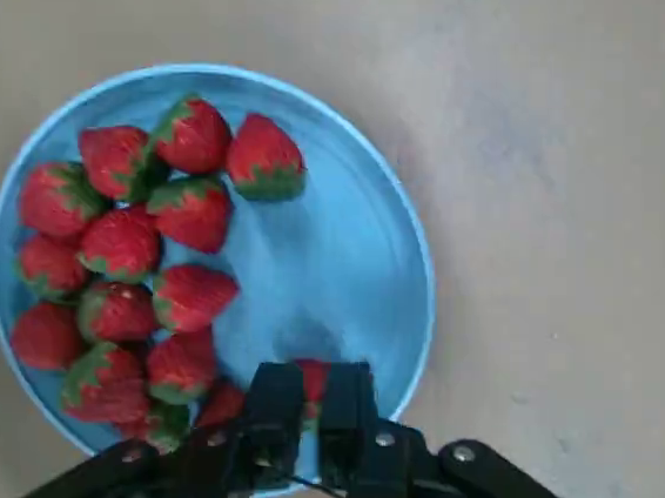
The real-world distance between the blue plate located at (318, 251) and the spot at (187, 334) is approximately 7 cm.
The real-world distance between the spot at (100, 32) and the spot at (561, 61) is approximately 20 cm.
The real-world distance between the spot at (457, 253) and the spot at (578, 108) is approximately 8 cm.
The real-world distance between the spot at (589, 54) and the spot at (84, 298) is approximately 24 cm.
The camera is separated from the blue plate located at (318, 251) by 21 cm.
